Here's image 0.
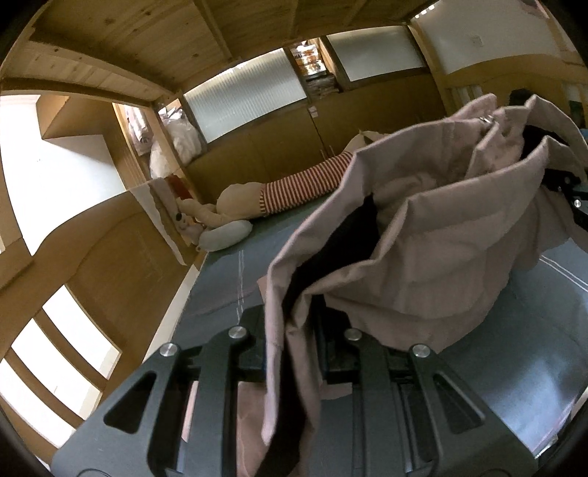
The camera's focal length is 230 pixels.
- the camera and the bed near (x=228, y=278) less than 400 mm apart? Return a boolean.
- False
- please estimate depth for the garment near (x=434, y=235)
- About 108 mm
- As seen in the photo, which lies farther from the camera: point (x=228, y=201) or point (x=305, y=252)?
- Point (x=228, y=201)
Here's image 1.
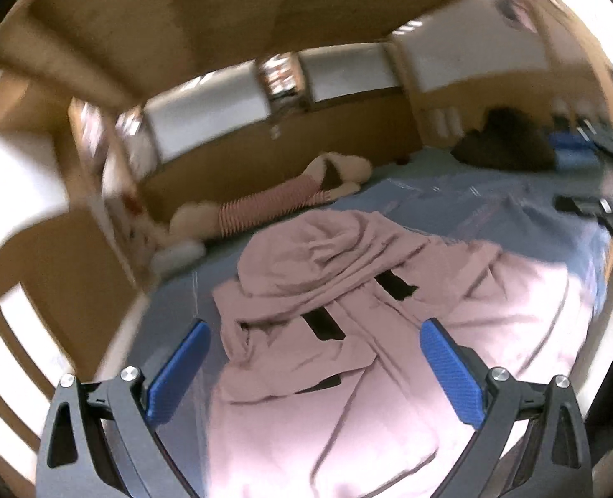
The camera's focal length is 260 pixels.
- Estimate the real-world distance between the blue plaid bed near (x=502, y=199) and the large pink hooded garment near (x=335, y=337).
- About 666 mm
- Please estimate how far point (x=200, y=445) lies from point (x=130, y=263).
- About 847 mm
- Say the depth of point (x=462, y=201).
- About 705 mm
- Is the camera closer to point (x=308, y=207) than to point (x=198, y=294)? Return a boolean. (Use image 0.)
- False
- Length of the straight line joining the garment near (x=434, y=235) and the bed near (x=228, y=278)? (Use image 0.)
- About 723 mm
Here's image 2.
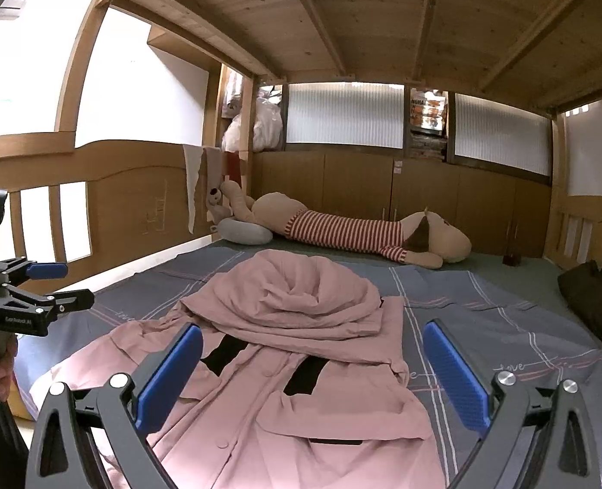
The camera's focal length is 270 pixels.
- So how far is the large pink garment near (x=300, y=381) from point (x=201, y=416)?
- About 157 mm
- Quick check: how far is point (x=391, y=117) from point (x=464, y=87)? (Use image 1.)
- About 590 mm
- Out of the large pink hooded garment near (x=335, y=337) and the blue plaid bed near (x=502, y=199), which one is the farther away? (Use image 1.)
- The blue plaid bed
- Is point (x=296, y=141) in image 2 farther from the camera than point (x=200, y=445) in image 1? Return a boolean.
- True
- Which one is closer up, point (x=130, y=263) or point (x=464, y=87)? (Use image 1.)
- Point (x=130, y=263)
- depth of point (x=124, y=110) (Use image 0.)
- About 1023 mm
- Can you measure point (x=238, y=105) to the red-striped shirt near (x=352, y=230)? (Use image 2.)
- About 1040 mm
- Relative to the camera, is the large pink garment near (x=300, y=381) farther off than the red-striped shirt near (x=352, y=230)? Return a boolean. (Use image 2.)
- False
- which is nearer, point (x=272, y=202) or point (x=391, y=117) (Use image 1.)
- Point (x=272, y=202)
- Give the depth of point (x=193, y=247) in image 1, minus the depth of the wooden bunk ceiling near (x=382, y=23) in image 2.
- 350 mm
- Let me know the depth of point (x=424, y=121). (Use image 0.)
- About 1258 mm
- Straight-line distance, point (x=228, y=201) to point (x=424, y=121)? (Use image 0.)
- About 1405 mm
